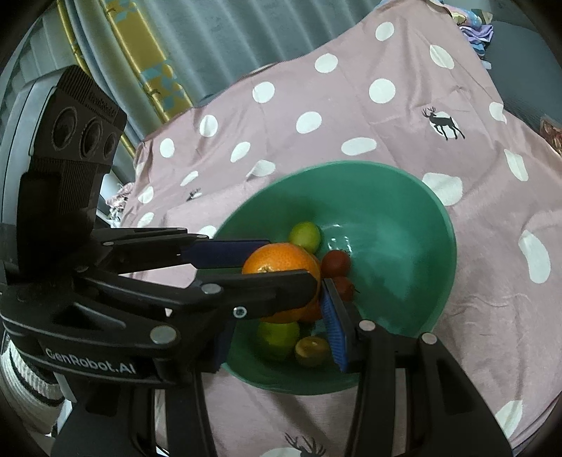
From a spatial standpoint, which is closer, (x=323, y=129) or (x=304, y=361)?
(x=304, y=361)

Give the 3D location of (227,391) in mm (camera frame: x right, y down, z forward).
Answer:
(-51, 149, 152)

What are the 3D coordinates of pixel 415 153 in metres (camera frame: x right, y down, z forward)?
(0.222, -0.126, 0.293)

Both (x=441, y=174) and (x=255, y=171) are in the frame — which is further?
(x=255, y=171)

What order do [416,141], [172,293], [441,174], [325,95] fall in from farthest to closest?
[325,95]
[416,141]
[441,174]
[172,293]

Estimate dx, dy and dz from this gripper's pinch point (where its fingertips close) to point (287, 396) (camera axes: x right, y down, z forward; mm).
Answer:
(3, 96, 4)

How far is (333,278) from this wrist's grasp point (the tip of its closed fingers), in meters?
0.069

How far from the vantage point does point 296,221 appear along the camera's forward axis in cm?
25.3

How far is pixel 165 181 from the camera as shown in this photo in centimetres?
67.4

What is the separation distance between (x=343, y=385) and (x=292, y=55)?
1127 mm

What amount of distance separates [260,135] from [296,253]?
1.674 feet

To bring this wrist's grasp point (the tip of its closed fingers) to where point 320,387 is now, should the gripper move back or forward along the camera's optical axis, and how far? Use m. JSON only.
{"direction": "back", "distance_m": 0.047}

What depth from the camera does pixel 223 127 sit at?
0.593m

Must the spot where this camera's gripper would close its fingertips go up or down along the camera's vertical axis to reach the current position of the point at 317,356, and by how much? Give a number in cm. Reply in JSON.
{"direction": "down", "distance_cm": 5.9}

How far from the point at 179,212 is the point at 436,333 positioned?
478 mm

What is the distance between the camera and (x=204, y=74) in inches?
31.37

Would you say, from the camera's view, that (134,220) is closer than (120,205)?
Yes

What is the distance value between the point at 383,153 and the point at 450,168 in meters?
0.117

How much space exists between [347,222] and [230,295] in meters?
0.183

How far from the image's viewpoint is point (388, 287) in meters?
0.173

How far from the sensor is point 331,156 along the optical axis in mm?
370

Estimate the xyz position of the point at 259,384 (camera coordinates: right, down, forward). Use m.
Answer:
(-0.012, 0.081, 0.091)

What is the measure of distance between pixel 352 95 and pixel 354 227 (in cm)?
39.2

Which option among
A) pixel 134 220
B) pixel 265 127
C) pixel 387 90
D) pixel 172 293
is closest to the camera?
pixel 172 293

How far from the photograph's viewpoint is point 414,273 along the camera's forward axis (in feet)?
0.527

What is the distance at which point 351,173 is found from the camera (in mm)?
204

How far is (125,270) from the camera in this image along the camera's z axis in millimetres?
100
